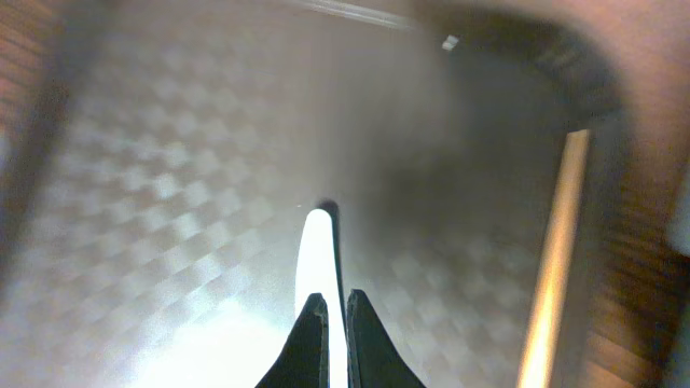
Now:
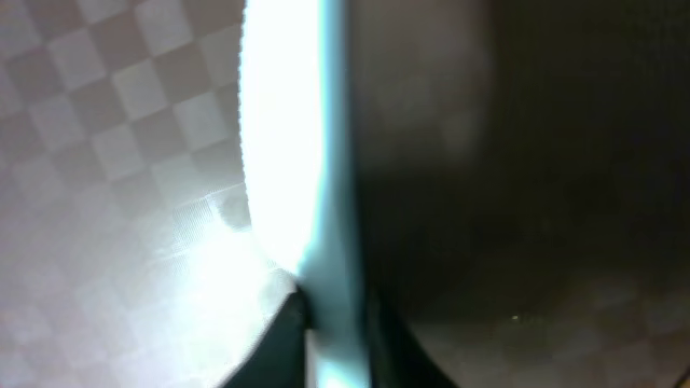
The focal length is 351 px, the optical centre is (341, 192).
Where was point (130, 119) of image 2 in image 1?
[195, 315]
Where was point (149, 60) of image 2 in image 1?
[203, 285]
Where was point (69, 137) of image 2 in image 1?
[163, 331]
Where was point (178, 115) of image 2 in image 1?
[219, 308]
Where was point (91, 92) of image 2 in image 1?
[174, 305]
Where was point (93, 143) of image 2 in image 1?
[176, 332]
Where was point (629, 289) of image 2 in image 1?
[463, 351]
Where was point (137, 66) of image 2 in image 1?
[197, 288]
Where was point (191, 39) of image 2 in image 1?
[222, 271]
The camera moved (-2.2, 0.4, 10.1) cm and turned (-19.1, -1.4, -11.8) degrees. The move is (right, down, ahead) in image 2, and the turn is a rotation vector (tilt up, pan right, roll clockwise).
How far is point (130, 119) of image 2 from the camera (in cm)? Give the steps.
In image 1: (195, 315)
Lens distortion: small
With the camera's turn undone = (195, 315) rotated by (19.1, 1.4, 11.8) degrees = (202, 164)
Disparity in x = 202 - 130 = 72 px
Pixels from centre = 202 - 341 = -139 px
Depth = (focal length * move right - pixels from centre * move ahead) / disparity = (351 * (-2.2) - (-139) * 10.1) / 72 = (-772.2 - (-1403.9)) / 72 = 631.7 / 72 = 8.8 cm
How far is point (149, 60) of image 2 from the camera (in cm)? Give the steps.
In image 1: (203, 285)
Lens distortion: small
With the camera's turn undone = (203, 285) rotated by (19.1, 1.4, 11.8) degrees = (211, 138)
Disparity in y = 138 - 60 = 78 px
Pixels from centre = 138 - 192 = -54 px
Depth = (focal length * move down - pixels from centre * move ahead) / disparity = (351 * 0.4 - (-54) * 10.1) / 78 = (140.4 - (-545.4)) / 78 = 685.8 / 78 = 8.8 cm
